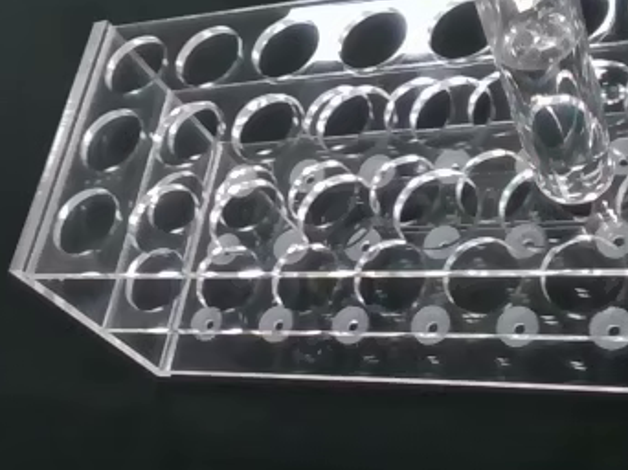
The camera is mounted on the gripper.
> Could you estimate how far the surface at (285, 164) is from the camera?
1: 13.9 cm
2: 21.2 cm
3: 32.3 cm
3: 32.3 cm
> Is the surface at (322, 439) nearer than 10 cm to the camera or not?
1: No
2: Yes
1: No
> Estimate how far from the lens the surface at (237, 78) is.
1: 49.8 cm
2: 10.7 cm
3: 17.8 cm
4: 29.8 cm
4: 29.8 cm
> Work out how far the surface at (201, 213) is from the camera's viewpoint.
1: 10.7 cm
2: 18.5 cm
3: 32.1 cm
3: 32.1 cm
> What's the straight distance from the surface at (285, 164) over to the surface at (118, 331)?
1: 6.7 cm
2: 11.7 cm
1: 6.7 cm
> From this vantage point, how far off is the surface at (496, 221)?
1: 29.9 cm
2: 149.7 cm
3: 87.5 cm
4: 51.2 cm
1: 29.9 cm
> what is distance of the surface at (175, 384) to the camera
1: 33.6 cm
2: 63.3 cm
1: 33.6 cm
